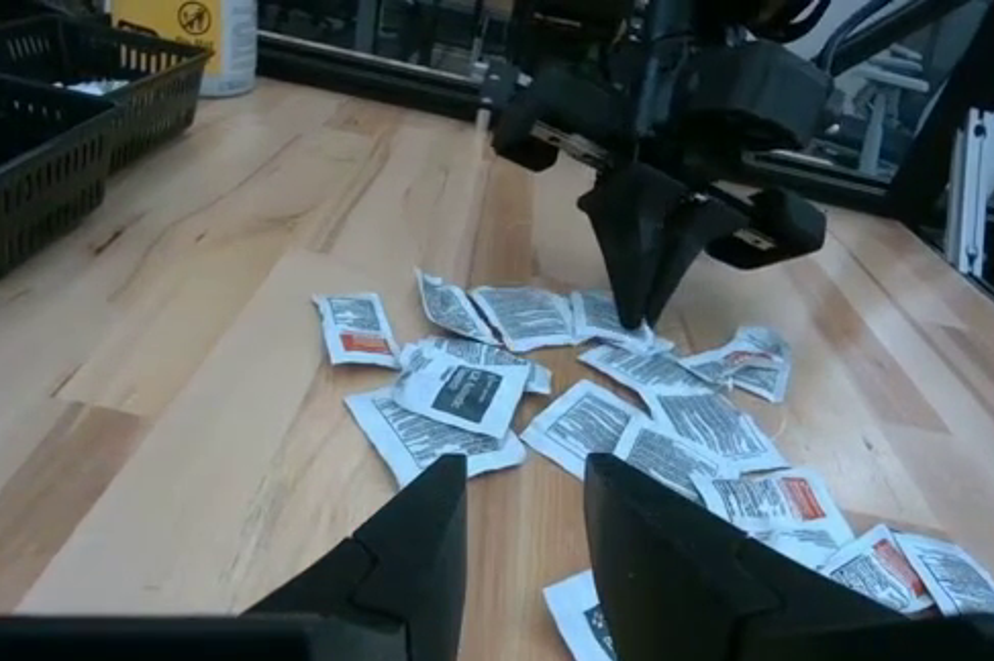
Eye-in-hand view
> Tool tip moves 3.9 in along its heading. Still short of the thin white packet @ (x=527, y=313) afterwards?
Yes
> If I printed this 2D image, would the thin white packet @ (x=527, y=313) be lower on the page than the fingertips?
No
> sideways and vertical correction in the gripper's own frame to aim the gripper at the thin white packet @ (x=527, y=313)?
0.7 in to the right; 1.2 in down
